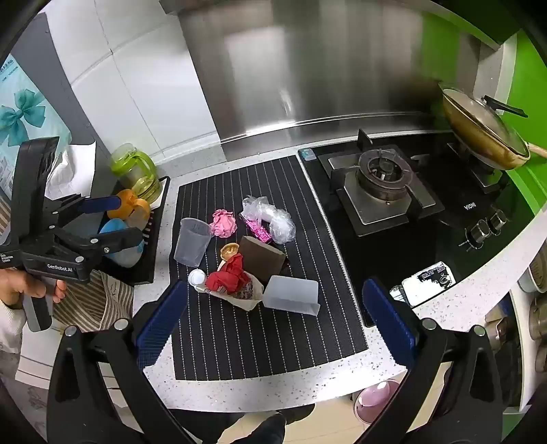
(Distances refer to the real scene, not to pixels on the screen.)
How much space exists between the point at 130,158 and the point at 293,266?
1.353ft

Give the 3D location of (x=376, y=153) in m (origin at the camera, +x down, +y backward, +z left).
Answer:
(-0.147, -0.396, -0.222)

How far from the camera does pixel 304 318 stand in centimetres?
28.4

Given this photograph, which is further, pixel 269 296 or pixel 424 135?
pixel 424 135

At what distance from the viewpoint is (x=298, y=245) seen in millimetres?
354

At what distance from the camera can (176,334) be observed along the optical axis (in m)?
0.29

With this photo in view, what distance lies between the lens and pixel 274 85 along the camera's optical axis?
0.39m

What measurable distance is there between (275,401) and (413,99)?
0.76 metres

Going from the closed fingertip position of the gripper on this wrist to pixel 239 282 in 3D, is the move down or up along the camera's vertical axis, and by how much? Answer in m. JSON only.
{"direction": "down", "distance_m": 0.052}

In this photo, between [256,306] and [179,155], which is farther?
[179,155]

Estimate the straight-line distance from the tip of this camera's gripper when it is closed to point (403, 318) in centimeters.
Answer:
8.2

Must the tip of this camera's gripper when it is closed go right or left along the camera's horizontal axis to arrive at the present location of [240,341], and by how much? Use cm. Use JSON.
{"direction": "left", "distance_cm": 5.1}

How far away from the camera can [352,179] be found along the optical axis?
40.6cm

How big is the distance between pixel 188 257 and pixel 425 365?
1.107 ft

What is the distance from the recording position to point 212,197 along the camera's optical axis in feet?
1.48

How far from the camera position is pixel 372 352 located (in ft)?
0.77

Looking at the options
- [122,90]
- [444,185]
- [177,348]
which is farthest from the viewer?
[444,185]

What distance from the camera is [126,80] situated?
286mm

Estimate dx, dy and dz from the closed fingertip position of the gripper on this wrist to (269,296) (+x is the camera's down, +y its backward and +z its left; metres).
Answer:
(0.063, -0.139, 0.006)

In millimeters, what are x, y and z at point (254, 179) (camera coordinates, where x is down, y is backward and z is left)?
(-95, -464, 43)

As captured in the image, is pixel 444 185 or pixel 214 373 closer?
pixel 214 373

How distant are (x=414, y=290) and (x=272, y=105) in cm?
46.6

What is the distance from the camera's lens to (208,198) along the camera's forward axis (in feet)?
1.49

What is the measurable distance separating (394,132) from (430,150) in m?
0.12

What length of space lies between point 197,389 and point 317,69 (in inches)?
25.34

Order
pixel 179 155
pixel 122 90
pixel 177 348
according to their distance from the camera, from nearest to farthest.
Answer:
pixel 177 348, pixel 122 90, pixel 179 155

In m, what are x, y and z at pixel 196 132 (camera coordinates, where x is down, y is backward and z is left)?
(-0.211, -0.447, 0.183)
